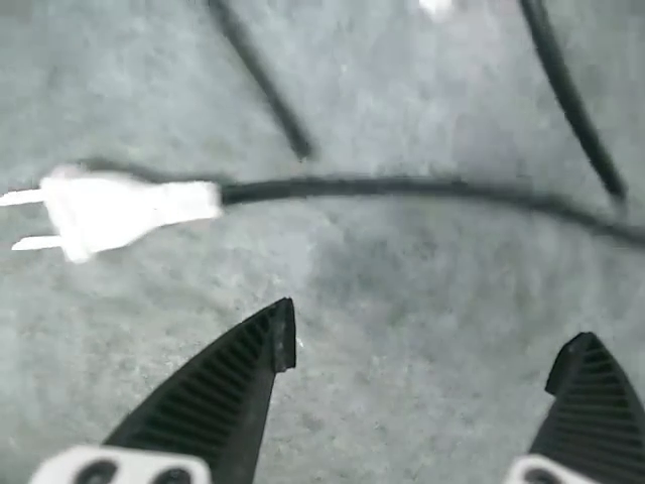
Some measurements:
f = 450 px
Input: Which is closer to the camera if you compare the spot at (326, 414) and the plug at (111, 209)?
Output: the plug at (111, 209)
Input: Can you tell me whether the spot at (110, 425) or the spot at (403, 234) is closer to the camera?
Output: the spot at (403, 234)
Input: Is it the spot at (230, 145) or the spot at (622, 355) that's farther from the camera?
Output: the spot at (622, 355)
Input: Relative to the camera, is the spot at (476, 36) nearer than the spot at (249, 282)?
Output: yes
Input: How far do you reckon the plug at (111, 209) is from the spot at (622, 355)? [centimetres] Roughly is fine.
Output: approximately 16 cm
